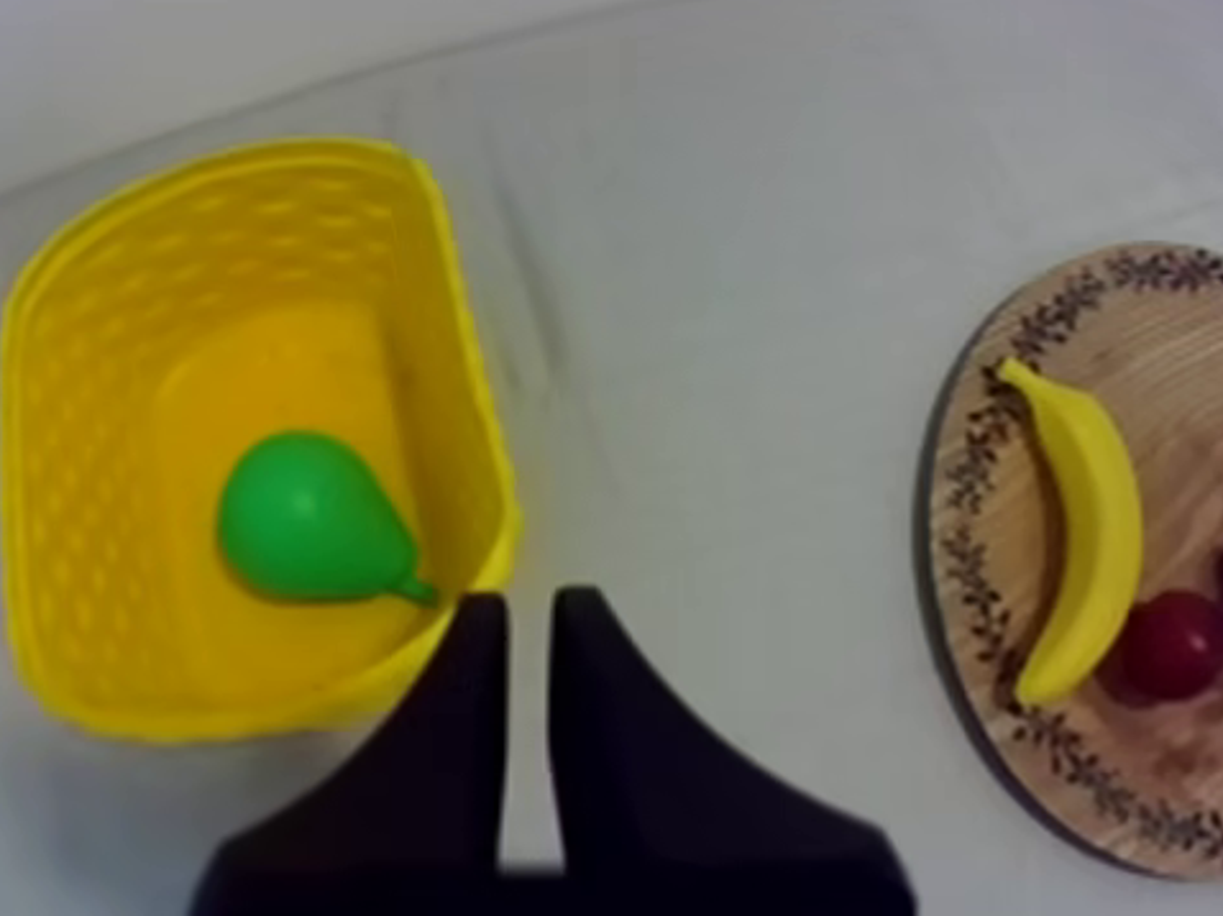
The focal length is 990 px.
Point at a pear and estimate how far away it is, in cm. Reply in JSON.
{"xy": [310, 518], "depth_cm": 38.2}
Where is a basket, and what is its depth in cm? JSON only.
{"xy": [39, 466], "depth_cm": 37.3}
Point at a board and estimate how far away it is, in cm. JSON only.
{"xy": [1191, 758], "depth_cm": 35.7}
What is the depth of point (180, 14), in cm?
48.9
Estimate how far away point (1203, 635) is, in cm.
34.0
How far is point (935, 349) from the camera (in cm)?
45.2
